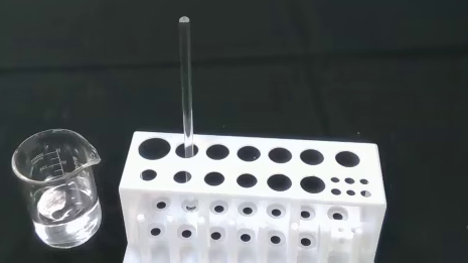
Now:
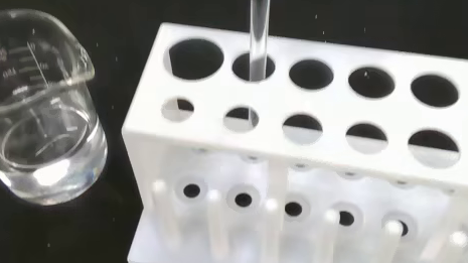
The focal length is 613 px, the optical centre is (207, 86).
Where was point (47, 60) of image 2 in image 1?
[67, 159]
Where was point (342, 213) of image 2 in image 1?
[243, 234]
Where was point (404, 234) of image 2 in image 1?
[279, 243]
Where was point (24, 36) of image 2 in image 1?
[58, 143]
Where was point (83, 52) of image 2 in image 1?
[93, 149]
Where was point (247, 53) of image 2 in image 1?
[182, 144]
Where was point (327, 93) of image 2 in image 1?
[226, 160]
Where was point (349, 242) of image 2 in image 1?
[248, 249]
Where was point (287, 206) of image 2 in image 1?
[212, 234]
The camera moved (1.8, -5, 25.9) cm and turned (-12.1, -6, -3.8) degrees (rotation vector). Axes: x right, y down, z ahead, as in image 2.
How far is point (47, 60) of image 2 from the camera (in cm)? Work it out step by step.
In image 1: (67, 159)
Lens distortion: small
With the camera's turn undone = (67, 159) rotated by (12.1, 6, 3.8) degrees = (133, 22)
Disparity in x = 133 - 47 = 86 px
Pixels from centre = 133 - 207 = -74 px
Depth = (focal length * move right - pixels from centre * move ahead) / disparity = (613 * 1.8 - (-74) * 25.9) / 86 = (1103.4 - (-1916.6)) / 86 = 3020 / 86 = 35.1 cm
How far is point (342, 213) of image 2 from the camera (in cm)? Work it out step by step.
In image 1: (243, 234)
Lens distortion: small
With the camera's turn undone = (243, 234) rotated by (12.1, 6, 3.8) degrees = (301, 107)
Disparity in y = 107 - 213 = -106 px
Pixels from centre = 107 - 86 = 21 px
Depth = (focal length * move down - pixels from centre * move ahead) / disparity = (613 * (-5) - 21 * 25.9) / (-106) = (-3065 - 543.9) / (-106) = -3608.9 / (-106) = 34.0 cm
